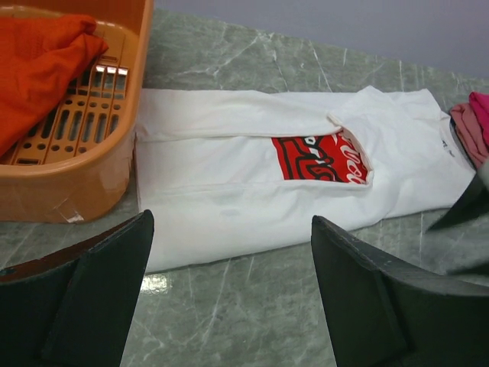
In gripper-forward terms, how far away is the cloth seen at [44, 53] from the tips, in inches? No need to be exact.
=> Roughly 12 inches.
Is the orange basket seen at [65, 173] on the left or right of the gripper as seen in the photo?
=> Easy: left.
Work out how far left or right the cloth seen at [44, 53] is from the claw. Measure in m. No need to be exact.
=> Maybe 0.26 metres left.
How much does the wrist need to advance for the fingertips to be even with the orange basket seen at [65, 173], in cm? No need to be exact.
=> Looks like 6 centimetres.
